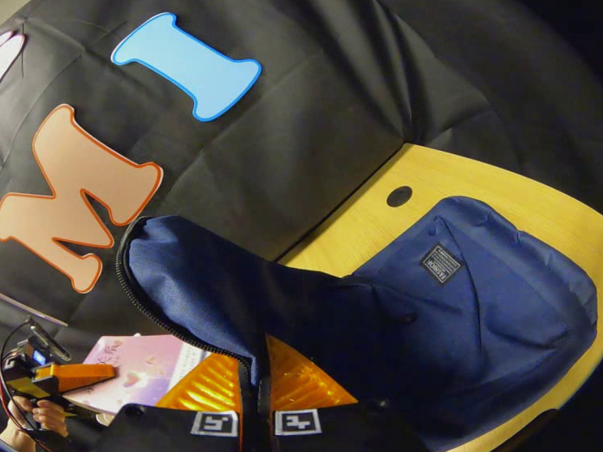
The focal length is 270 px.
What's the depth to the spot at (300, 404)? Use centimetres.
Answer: 7.3 centimetres.
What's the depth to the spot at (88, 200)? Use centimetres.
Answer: 39.5 centimetres.
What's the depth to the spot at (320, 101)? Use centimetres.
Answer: 47.3 centimetres.
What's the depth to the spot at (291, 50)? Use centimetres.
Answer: 41.7 centimetres.
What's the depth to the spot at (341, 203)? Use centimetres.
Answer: 61.2 centimetres.
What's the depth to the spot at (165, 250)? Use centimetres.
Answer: 11.0 centimetres.
